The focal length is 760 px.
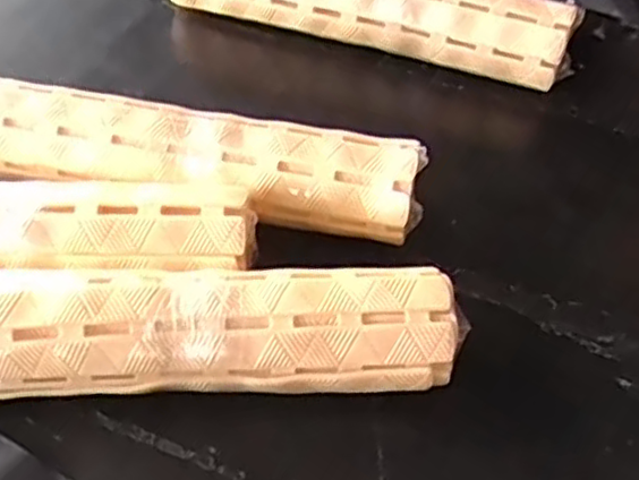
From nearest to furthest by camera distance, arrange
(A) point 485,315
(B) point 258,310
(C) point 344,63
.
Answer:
(B) point 258,310 → (A) point 485,315 → (C) point 344,63

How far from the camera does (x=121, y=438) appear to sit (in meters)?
0.509

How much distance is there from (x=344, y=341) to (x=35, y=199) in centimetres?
24.0

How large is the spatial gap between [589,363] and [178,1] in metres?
0.534

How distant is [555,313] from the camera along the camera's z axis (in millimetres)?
576

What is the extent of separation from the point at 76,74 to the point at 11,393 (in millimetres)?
367

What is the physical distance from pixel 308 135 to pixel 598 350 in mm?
271

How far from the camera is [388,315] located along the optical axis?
0.487 meters

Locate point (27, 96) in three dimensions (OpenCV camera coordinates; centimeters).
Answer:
(-22.8, -11.1, 59.9)

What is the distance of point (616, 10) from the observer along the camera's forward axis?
0.701 metres

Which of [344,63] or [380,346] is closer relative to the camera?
[380,346]

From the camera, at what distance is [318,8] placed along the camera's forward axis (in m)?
0.732

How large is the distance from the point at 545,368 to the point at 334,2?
15.48 inches

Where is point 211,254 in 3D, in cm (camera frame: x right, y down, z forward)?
(-7.5, 1.0, 52.9)

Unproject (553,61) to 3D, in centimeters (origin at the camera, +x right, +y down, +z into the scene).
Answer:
(20.8, -15.8, 68.2)

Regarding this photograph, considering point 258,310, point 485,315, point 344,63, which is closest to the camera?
point 258,310

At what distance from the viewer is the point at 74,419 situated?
51.5 cm

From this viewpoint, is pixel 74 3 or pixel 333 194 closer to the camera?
pixel 333 194

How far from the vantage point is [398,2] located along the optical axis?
711mm

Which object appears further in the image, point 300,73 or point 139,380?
point 300,73

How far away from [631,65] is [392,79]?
24.8 cm

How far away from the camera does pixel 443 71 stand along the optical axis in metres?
0.742

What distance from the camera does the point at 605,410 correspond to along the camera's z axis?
52.6 centimetres
